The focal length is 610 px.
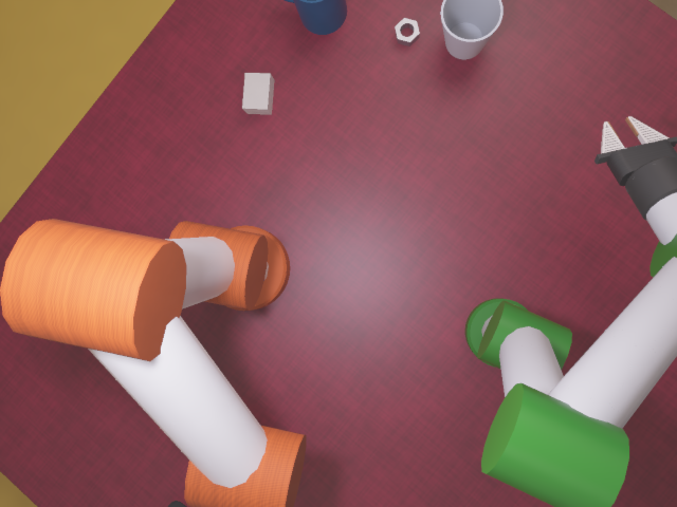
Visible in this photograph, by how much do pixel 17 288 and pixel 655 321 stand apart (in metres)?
0.50

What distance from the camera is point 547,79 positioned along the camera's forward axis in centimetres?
87.4

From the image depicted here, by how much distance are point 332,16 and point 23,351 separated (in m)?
0.68

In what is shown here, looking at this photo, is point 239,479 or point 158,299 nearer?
point 158,299

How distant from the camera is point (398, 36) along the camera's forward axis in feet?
2.90

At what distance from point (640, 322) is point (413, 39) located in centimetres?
54.3

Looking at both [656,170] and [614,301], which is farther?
[614,301]

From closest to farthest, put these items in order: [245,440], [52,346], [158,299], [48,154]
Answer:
[158,299] → [245,440] → [52,346] → [48,154]

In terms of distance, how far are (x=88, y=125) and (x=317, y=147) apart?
1.184ft

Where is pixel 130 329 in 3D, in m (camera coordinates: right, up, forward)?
(-0.145, -0.053, 0.426)

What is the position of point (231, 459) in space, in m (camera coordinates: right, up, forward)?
(-0.100, -0.192, 0.569)

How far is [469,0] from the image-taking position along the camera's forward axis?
0.83 metres

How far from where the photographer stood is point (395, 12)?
903 millimetres

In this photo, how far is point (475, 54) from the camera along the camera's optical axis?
87.2 centimetres

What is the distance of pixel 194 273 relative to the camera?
57.3 centimetres

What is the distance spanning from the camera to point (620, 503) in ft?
2.74

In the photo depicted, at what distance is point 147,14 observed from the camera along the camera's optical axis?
1.87 metres
